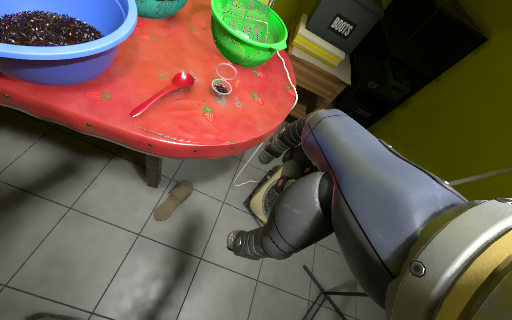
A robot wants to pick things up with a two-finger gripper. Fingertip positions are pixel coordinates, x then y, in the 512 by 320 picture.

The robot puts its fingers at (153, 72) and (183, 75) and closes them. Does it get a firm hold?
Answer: No

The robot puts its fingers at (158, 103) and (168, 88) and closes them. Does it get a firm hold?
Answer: No

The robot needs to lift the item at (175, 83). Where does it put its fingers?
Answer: [[156, 91], [187, 93]]

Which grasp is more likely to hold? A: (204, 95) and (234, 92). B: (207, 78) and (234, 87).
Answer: A

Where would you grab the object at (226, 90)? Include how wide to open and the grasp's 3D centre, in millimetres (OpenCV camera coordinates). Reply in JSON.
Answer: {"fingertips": [[208, 88], [230, 97]], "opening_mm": 61, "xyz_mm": [-94, -173, 567]}

